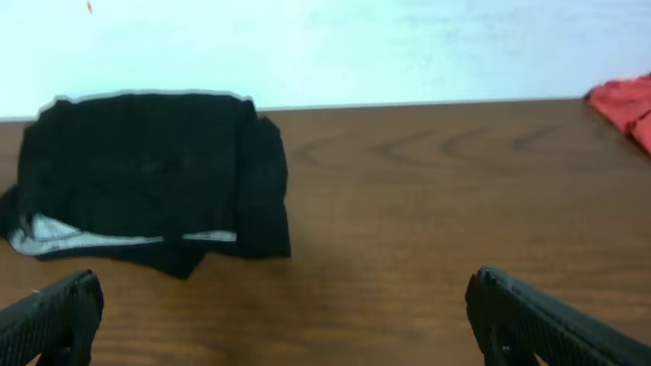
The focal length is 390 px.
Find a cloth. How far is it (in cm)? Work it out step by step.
Position in the image: (148, 187)
Opposite edges: (13, 186), (285, 186)
Size in pixels = 285 − 13 = 272 px
True size ≈ 28.4 cm
Depth = focal length × true size ÷ size in pixels = 390 × 28.4 ÷ 272 = 40.7 cm
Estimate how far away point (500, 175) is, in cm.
50.8
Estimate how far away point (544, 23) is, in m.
0.54
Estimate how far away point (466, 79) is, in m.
0.59
